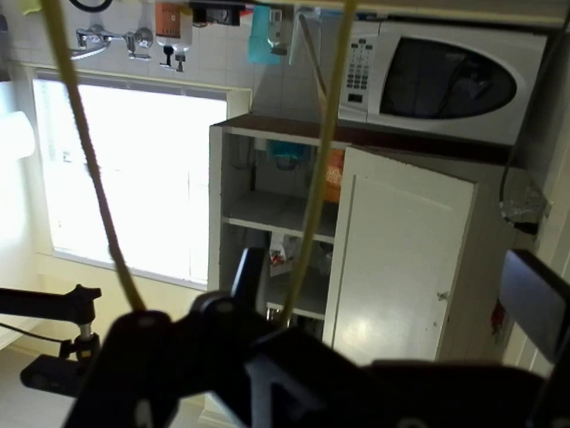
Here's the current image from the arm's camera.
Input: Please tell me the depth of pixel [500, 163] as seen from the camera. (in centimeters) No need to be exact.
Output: Estimated at 110 cm.
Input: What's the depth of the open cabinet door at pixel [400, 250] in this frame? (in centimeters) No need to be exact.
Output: The camera is 116 cm from the open cabinet door at pixel [400, 250].
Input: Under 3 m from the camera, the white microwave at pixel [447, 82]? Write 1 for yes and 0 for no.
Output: 1
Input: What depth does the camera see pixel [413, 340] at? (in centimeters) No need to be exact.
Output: Maybe 119 cm.
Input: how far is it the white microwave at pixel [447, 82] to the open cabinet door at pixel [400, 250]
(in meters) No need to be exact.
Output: ~0.44 m
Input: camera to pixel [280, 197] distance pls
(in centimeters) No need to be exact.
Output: The camera is 171 cm from pixel [280, 197].
